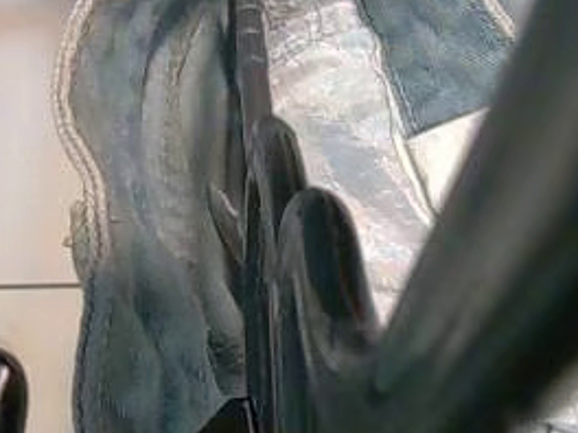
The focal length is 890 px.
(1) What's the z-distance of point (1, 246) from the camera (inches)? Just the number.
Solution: 24
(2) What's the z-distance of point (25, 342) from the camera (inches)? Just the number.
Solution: 24
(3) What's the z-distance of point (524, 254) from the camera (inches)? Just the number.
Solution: 2
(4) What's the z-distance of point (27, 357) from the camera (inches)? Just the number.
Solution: 24
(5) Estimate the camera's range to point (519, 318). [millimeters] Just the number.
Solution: 61
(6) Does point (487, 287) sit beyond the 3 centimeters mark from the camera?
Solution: Yes
